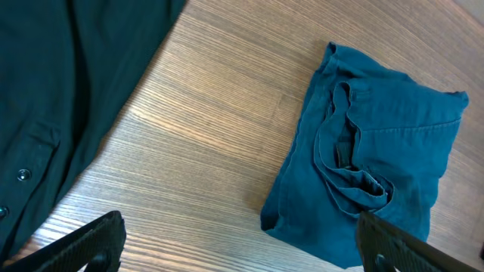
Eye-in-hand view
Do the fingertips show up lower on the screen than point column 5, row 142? Yes.
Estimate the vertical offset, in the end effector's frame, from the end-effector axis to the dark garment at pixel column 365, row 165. Move 11.1 centimeters down.
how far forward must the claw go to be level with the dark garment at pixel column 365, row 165 About 21.5 centimeters, forward only.
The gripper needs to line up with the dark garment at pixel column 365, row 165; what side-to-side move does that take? About 16.9 centimeters to the right.
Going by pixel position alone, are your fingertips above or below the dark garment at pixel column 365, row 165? In the photo, the fingertips are below the dark garment at pixel column 365, row 165.
